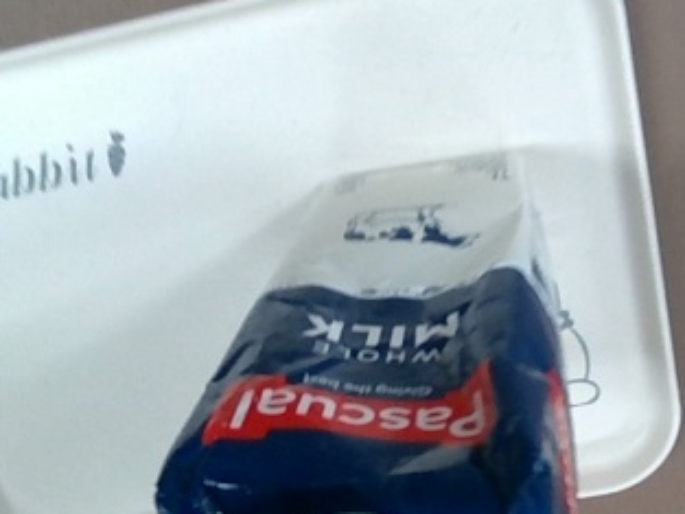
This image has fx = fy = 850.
Input: Find the distance between the tray at x=57, y=309 and the camera. Give it in millimetres.
Output: 353
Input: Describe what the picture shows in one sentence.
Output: A blue and white Pascual whole milk carton, seen upside down, is on a white tray with dark printed lettering and line drawings.
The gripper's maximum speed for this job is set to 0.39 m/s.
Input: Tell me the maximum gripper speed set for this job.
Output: The maximum gripper speed is 0.39 m/s.
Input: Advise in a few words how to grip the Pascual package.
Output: Hold its sides gently, without squeezing.
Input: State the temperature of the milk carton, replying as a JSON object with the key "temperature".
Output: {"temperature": "can't tell from the photo"}
